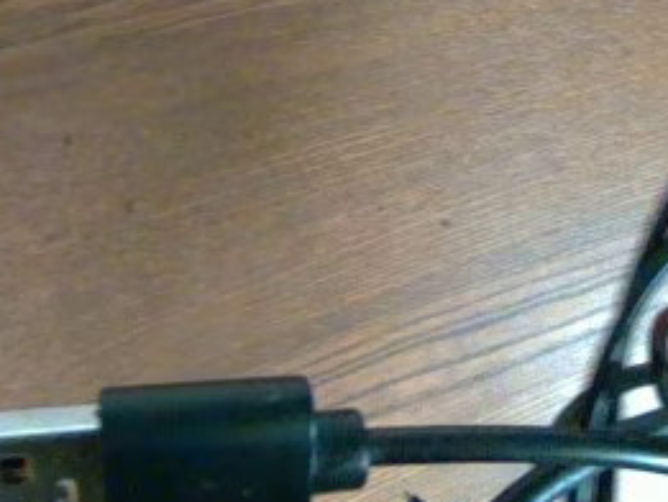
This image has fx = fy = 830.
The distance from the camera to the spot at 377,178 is 33 centimetres.
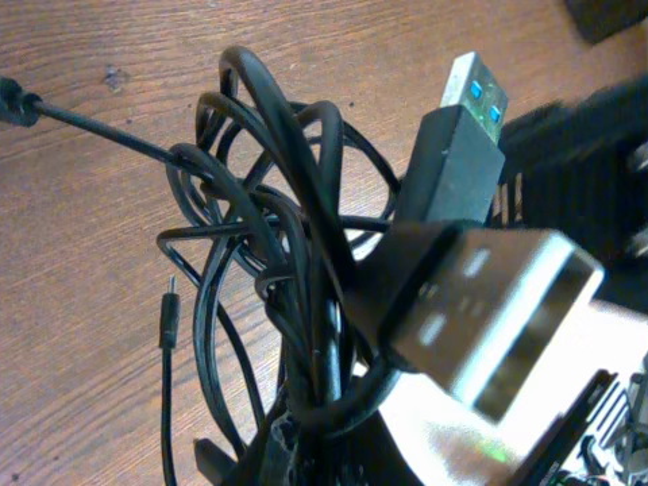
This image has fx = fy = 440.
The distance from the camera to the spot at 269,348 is 31 centimetres.
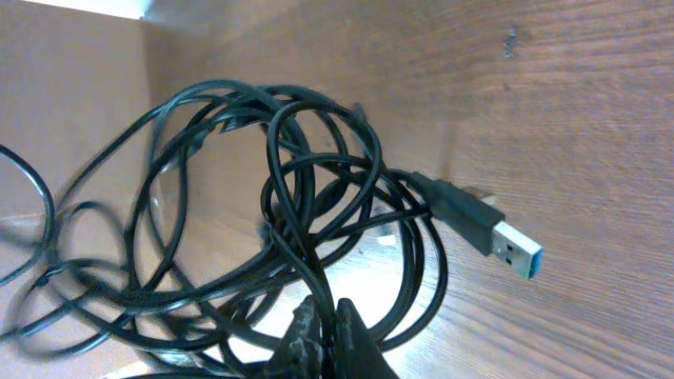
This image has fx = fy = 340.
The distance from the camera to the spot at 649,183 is 16 centimetres.
